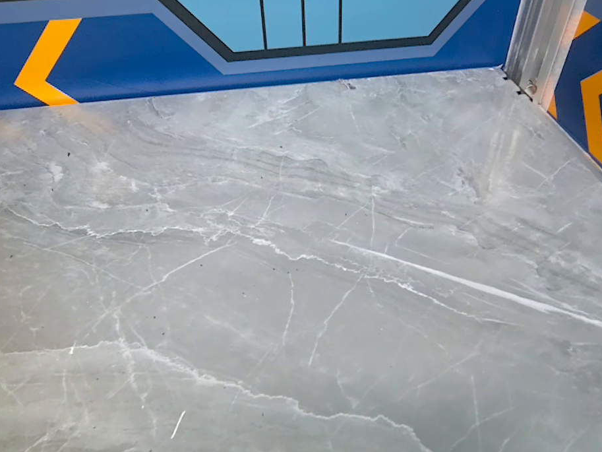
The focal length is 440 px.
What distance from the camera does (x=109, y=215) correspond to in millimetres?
298

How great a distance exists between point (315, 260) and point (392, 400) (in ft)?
0.298

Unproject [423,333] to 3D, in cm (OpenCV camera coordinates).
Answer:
(6.3, 5.1, 22.0)

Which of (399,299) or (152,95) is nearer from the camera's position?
(399,299)

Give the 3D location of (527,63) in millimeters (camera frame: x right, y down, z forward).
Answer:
(230, -151, 447)

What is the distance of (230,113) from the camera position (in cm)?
38.7

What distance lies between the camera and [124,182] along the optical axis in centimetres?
32.3

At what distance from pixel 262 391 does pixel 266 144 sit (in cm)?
19.8

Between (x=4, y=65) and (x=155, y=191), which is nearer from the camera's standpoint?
(x=155, y=191)

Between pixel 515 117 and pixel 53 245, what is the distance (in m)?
0.354

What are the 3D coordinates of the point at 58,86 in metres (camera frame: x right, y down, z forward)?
(-0.228, -0.121, 0.442)

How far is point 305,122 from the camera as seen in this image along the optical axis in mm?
373

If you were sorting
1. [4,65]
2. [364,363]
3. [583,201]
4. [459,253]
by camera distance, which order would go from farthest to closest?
[4,65]
[583,201]
[459,253]
[364,363]

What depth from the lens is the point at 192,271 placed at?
0.258 m

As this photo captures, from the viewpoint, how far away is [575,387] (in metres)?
0.194

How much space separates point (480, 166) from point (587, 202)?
73mm

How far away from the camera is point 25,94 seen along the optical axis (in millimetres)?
443

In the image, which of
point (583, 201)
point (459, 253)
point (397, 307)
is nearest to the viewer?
point (397, 307)

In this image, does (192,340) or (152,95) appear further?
(152,95)

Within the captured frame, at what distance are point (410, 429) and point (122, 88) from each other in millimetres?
399

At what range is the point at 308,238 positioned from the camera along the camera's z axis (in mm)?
274

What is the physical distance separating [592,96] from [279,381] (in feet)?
1.252

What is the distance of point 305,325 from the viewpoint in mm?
227
